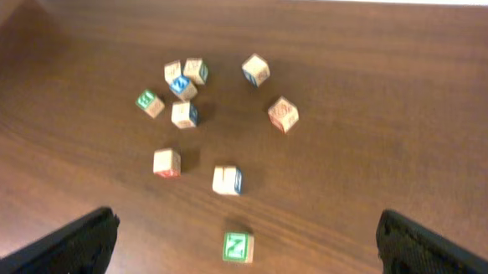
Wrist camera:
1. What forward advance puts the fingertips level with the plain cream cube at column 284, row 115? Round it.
28 centimeters.
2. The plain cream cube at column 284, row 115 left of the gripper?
No.
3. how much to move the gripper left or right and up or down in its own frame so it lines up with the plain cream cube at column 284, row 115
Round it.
Right: 5 centimeters / down: 8 centimeters.
